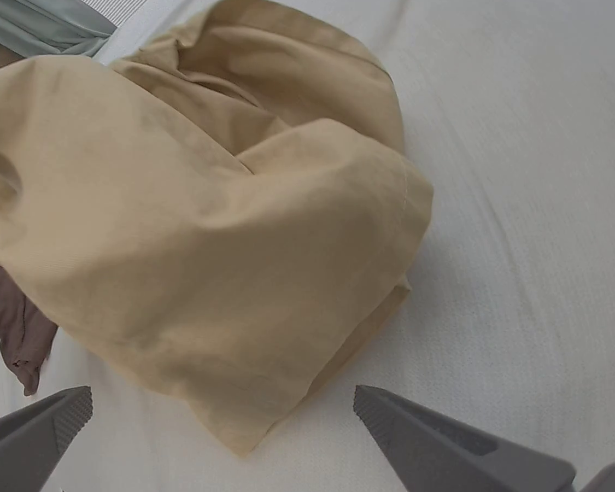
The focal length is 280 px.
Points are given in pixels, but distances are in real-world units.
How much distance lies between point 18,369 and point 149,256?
49.5 cm

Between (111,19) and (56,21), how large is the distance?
0.255 metres

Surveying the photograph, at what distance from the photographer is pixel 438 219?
149 millimetres

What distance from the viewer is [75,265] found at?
70mm

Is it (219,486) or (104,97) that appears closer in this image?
(104,97)

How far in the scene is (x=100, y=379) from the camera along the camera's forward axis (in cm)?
21.5

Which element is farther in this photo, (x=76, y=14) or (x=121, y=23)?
(x=121, y=23)

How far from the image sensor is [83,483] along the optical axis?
0.582 ft

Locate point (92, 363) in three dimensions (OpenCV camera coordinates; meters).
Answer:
(-0.221, 0.130, 0.228)

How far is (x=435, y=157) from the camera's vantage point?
158mm

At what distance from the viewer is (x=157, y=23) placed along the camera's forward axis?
507 mm

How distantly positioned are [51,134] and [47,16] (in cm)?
133.8

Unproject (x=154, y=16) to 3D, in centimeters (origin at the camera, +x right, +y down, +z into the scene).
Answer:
(-36.4, -63.4, 55.7)

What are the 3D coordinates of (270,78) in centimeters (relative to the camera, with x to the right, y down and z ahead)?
(-1.7, -9.7, 15.0)

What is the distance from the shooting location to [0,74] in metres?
0.074

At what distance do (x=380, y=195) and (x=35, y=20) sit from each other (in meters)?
1.448

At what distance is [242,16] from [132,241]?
0.457 ft

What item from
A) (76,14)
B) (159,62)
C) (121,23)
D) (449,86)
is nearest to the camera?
(159,62)

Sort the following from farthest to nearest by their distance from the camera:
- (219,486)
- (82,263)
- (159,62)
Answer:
(219,486) > (159,62) > (82,263)

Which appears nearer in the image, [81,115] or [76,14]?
[81,115]

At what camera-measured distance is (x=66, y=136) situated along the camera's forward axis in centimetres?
8.1

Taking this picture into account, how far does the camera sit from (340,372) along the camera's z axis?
5.70 inches

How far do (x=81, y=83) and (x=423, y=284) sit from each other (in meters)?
0.183
